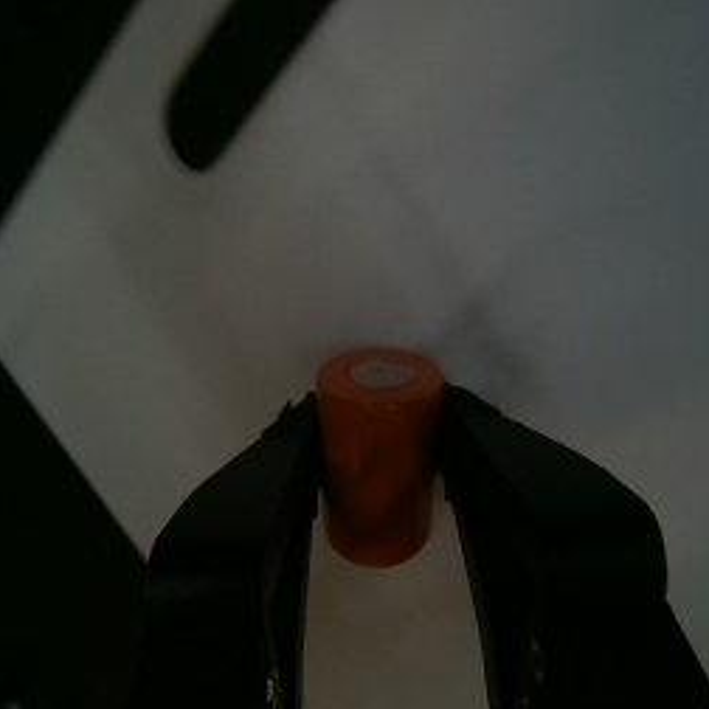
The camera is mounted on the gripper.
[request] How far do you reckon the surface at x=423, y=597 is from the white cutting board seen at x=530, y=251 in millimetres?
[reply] 107
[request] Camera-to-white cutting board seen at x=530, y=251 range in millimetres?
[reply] 145
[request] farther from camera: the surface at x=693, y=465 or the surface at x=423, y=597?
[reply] surface at x=423, y=597
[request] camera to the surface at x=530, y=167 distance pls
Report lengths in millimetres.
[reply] 141
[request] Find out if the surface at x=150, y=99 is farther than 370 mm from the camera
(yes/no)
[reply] no
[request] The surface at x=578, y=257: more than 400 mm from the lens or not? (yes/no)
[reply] no
